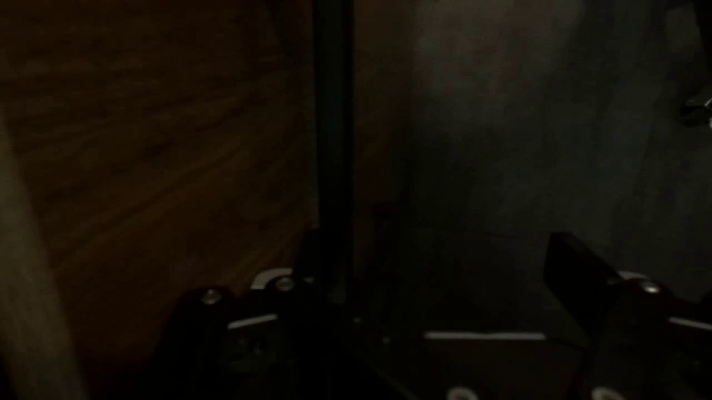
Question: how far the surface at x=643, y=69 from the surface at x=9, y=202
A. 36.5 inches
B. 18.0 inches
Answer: A

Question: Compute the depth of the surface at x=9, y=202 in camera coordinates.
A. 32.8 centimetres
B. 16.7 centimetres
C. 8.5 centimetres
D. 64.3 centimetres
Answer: C

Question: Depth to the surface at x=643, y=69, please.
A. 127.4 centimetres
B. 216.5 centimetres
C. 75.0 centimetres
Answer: C

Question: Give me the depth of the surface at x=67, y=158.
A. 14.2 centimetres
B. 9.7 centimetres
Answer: B

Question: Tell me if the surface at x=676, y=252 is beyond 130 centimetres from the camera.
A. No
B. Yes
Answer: A

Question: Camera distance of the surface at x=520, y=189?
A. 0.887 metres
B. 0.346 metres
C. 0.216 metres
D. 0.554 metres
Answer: A

